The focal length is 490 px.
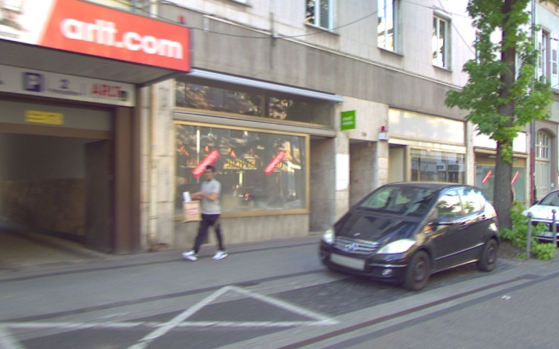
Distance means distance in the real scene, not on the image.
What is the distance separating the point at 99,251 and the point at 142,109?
287 cm

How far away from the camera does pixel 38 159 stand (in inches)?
523

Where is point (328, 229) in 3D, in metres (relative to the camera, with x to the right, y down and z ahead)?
(0.83, 0.92, 8.39)

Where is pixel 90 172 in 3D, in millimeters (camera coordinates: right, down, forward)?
(-3978, -46, 10094)

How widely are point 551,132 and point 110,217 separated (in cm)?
2431

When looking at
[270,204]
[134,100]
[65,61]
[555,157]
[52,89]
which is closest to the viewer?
[65,61]

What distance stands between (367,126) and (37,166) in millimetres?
9521

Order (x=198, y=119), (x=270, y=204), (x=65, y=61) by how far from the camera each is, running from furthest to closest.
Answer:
(x=270, y=204) → (x=198, y=119) → (x=65, y=61)

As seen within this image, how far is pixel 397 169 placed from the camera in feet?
54.6

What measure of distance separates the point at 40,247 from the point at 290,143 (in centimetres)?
635

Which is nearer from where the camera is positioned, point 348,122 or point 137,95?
point 137,95

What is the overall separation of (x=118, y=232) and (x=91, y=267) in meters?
1.33

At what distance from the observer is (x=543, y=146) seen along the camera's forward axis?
26.8m

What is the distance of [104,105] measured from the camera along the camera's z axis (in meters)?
9.38

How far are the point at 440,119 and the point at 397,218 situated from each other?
434 inches

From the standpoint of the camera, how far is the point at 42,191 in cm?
1296

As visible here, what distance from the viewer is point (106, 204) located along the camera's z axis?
9.47 metres

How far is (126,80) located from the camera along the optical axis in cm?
932

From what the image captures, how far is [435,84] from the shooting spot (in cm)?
1732

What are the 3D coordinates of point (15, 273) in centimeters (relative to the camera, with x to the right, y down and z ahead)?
(-407, 147, 734)

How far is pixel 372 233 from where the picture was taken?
7.61m

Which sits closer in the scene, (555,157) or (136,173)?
(136,173)

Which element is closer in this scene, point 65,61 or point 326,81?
point 65,61
